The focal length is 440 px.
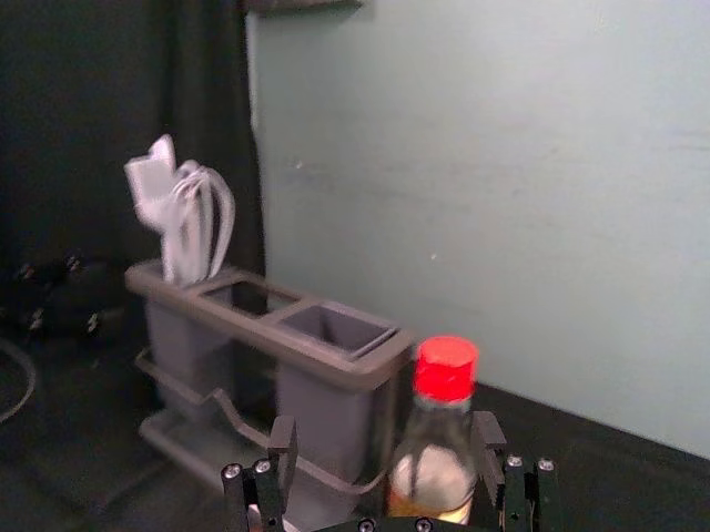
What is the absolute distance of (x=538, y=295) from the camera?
28.93 inches

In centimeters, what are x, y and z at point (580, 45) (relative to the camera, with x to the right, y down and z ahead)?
(31.7, -31.0, 60.6)

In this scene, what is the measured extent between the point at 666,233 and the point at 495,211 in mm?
242

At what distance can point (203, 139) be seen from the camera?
0.905 m

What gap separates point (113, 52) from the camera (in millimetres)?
760

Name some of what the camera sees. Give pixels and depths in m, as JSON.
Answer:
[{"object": "bottle", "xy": [444, 417], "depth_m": 0.230}]

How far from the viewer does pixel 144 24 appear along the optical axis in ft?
2.555

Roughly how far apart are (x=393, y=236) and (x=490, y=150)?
243mm

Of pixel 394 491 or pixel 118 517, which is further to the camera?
pixel 118 517

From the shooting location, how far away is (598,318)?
2.274 feet

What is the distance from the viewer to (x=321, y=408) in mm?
258

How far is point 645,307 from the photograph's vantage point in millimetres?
653

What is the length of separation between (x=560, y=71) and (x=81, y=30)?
2.513ft

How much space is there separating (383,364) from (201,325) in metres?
0.168

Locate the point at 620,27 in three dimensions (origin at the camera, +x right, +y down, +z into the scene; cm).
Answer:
(35.5, -32.0, 57.7)

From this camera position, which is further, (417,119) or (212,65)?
(212,65)

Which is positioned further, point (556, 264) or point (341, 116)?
point (341, 116)

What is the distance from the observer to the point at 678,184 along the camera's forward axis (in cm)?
59.0
